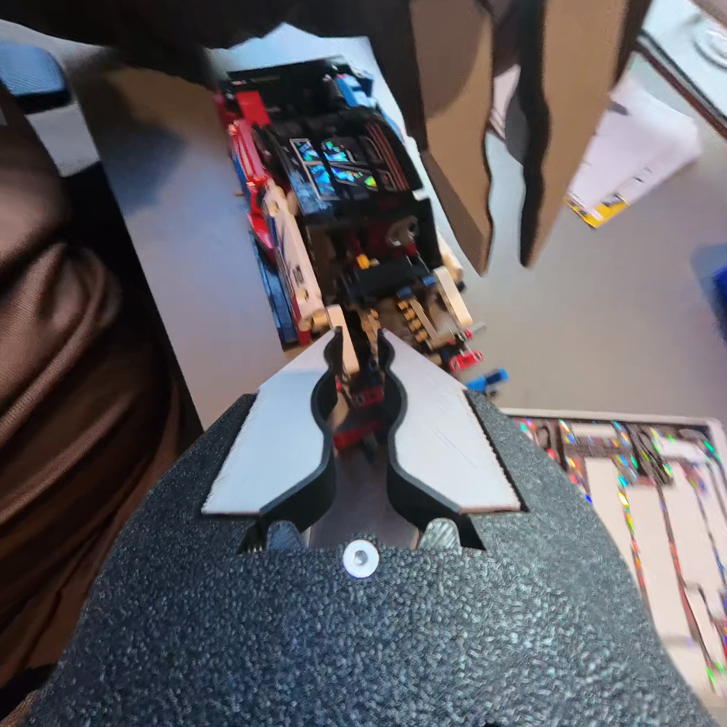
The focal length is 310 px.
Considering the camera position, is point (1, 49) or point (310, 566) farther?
point (1, 49)

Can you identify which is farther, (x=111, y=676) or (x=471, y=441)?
(x=471, y=441)

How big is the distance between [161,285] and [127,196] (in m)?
0.083

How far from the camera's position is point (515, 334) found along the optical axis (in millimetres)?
233

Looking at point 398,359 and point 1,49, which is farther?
point 1,49

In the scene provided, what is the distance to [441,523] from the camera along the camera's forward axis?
0.060m

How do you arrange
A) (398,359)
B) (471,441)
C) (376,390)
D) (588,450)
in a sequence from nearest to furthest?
(471,441) → (398,359) → (376,390) → (588,450)

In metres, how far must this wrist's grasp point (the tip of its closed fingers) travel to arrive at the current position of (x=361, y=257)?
0.059

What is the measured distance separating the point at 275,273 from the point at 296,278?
0.159 feet

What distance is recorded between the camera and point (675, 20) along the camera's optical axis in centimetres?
37.6

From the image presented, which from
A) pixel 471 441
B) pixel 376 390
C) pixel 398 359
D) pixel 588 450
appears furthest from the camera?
pixel 588 450

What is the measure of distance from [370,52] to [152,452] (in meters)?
0.431

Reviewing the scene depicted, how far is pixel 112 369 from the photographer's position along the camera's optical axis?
215 millimetres

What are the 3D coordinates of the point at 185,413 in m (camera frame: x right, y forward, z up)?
(-0.163, 0.279, -0.046)

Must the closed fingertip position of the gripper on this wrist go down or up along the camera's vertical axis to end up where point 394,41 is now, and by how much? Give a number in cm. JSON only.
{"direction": "up", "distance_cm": 9.3}

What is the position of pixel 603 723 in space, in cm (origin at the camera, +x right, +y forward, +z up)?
(2.9, 3.6, -4.3)

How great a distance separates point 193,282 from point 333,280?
4.44 inches

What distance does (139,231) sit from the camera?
0.227m

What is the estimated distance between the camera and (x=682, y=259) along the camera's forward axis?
271 millimetres

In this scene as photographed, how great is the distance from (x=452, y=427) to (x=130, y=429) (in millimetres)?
243

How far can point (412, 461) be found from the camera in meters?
0.074

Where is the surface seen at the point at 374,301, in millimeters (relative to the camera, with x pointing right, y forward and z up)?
(6, 183, 37)

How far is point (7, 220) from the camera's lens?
0.582ft

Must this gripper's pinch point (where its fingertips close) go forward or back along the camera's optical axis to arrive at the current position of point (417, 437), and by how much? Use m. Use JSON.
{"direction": "back", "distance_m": 0.073}

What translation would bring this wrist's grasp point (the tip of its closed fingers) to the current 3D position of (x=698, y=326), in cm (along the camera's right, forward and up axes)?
(27.6, 9.8, 1.7)

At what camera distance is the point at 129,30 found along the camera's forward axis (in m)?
0.227

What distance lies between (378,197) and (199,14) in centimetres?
19.4
